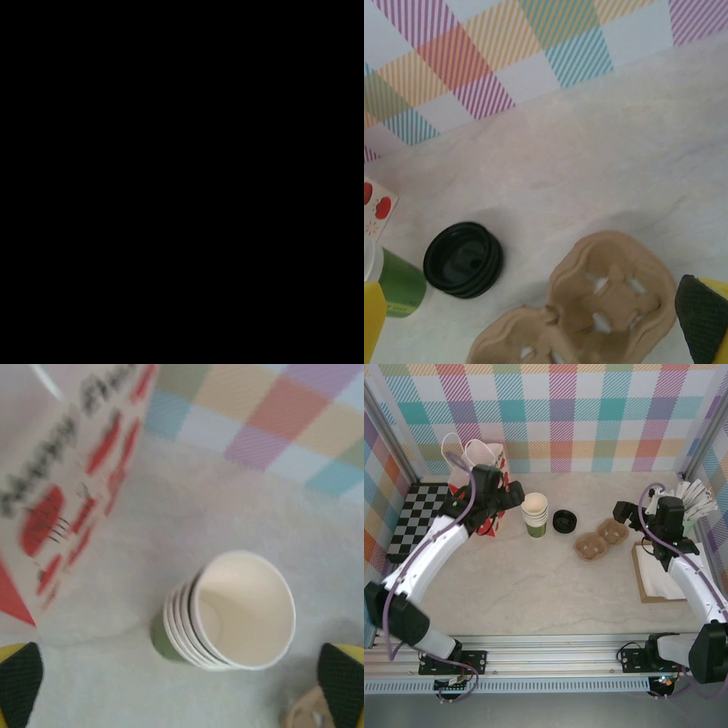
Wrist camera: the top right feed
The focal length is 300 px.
Prompt: the lid near 463,259 how wide
(in m)
Response: about 0.089 meters

Prompt: depth of the carrier near 591,303
(in m)
Response: about 0.301 meters

